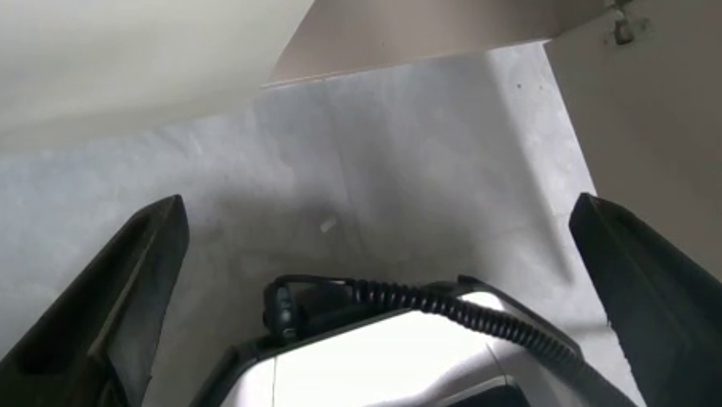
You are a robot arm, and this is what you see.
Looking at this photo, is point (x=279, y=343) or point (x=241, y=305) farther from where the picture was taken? Point (x=241, y=305)
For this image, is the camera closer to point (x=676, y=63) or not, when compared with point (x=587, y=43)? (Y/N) Y
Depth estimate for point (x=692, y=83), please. 52.5 cm
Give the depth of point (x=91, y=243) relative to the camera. 57.5 cm
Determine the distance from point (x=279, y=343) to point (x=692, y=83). 47.2 cm
